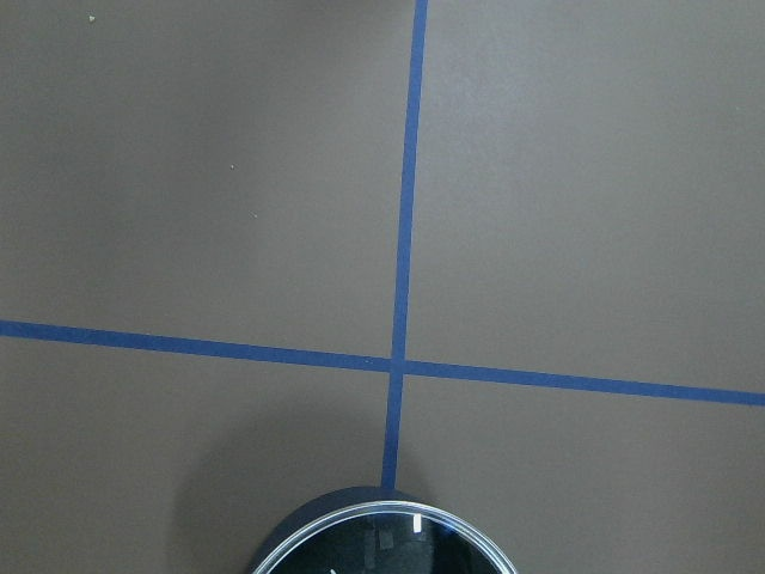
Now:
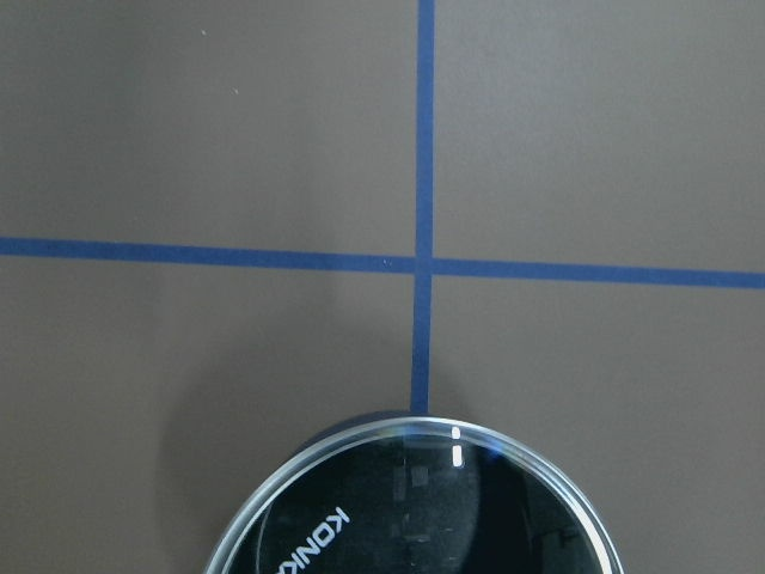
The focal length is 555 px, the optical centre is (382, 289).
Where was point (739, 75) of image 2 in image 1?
[644, 229]
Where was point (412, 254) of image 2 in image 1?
[389, 356]
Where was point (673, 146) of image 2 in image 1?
[593, 281]
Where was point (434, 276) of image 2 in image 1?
[405, 375]
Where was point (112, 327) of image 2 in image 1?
[141, 405]
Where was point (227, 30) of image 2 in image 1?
[253, 170]
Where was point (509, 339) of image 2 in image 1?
[462, 428]
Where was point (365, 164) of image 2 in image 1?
[355, 282]
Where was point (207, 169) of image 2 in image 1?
[229, 279]
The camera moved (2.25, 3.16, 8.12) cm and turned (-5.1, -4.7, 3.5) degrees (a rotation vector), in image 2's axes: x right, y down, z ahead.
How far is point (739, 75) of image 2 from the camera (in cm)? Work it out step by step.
Match in image 1: (644, 229)
Lens distortion: small
Without the rotation = (644, 229) rotated by (5.1, 4.7, -3.5) degrees = (701, 156)
Disparity in y = 156 - 75 = 81 px
Pixels from centre = 156 - 289 = -133 px
Depth = (focal length × move down - pixels from centre × move ahead) / disparity = (555 × 3.16 - (-133) × 8.12) / 81 = (1753.8 - (-1079.96)) / 81 = 2833.76 / 81 = 35.0 cm
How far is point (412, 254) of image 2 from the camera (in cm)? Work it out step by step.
Match in image 1: (389, 356)
Lens distortion: small
Without the rotation = (389, 356) rotated by (5.1, 4.7, -3.5) degrees = (437, 305)
Disparity in y = 305 - 254 = 51 px
Pixels from centre = 305 - 289 = 16 px
Depth = (focal length × move down - pixels from centre × move ahead) / disparity = (555 × 3.16 - 16 × 8.12) / 51 = (1753.8 - 129.92) / 51 = 1623.88 / 51 = 31.8 cm
